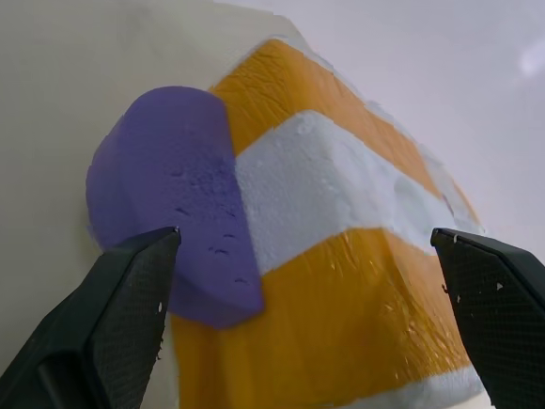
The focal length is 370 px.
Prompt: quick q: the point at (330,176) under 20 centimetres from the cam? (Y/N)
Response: Y.

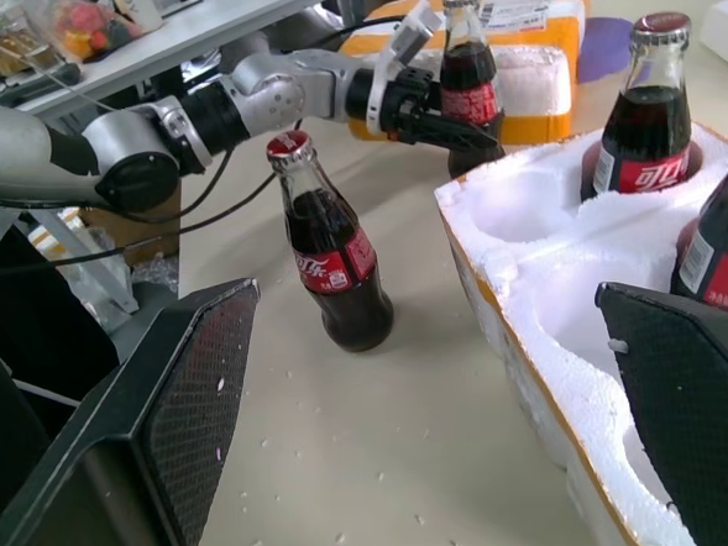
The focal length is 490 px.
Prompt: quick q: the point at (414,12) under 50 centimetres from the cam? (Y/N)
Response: Y.

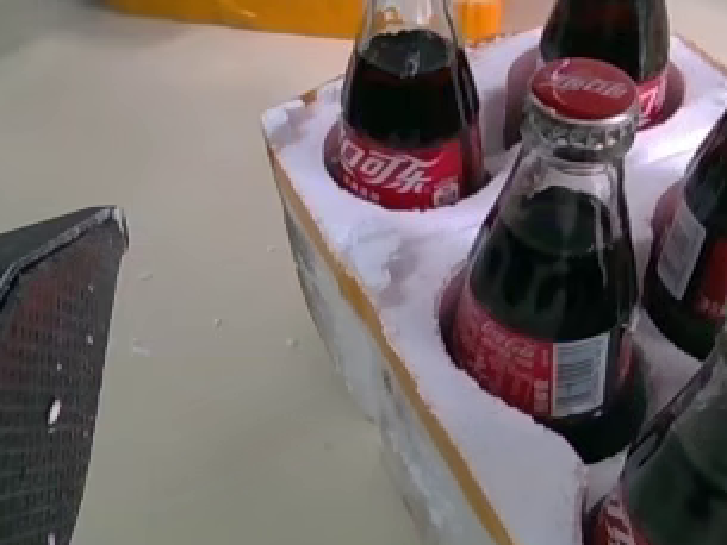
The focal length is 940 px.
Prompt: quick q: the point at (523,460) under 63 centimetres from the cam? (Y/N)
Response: Y.

